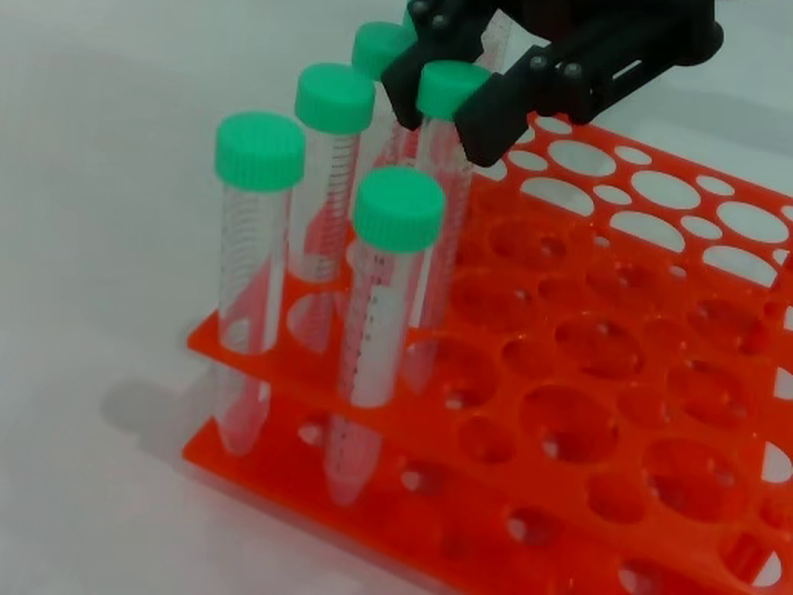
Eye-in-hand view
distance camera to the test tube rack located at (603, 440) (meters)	0.26
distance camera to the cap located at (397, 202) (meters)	0.21
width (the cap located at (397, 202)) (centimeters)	2
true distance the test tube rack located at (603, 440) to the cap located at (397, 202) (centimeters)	10
